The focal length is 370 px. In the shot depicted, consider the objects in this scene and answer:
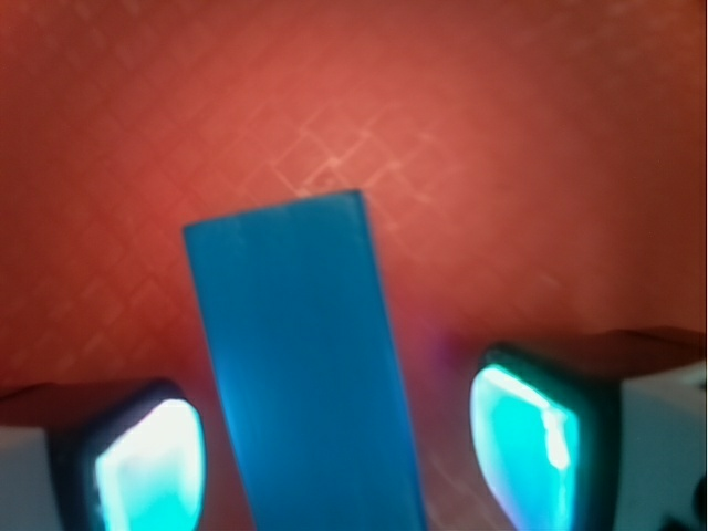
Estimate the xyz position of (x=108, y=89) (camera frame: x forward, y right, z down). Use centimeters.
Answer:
(9.1, -6.0, -4.8)

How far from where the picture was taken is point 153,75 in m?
0.090

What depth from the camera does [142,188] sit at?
3.61 inches

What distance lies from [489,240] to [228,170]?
0.067m

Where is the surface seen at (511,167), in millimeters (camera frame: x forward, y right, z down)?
(88, 43, -25)

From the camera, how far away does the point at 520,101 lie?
87mm

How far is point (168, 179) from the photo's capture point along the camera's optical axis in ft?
0.300

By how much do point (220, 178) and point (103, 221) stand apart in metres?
0.033

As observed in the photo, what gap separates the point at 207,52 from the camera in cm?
8.9

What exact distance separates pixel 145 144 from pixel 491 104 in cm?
8.8

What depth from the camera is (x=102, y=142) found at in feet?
0.300

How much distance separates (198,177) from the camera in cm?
9.1

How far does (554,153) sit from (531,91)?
16mm

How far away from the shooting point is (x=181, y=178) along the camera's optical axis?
9.1cm
